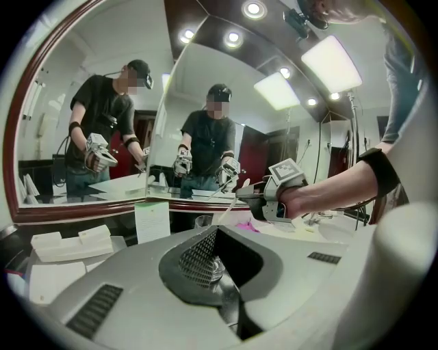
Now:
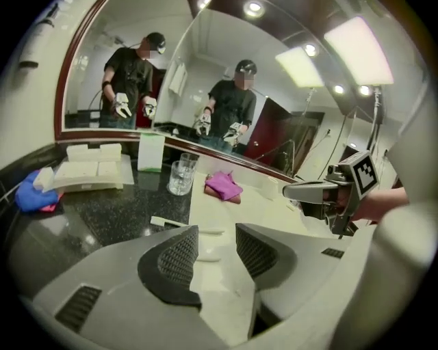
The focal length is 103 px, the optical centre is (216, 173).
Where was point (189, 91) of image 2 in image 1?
[168, 131]
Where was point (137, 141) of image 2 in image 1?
[130, 213]
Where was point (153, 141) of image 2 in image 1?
[154, 211]
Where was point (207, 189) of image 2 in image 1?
hidden
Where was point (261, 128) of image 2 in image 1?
[245, 157]
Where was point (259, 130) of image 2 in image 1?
[243, 158]
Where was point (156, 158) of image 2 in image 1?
[162, 231]
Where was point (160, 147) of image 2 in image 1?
[165, 217]
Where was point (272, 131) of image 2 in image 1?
[255, 156]
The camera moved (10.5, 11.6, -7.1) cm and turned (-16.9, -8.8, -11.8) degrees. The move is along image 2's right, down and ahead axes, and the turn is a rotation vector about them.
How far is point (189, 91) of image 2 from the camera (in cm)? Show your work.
Match in image 1: (168, 131)
Lens distortion: too large to triangulate
Estimated depth ≈ 140.2 cm
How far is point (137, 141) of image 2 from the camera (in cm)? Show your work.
Match in image 1: (130, 213)
Lens distortion: too large to triangulate
Estimated depth ≈ 35.6 cm
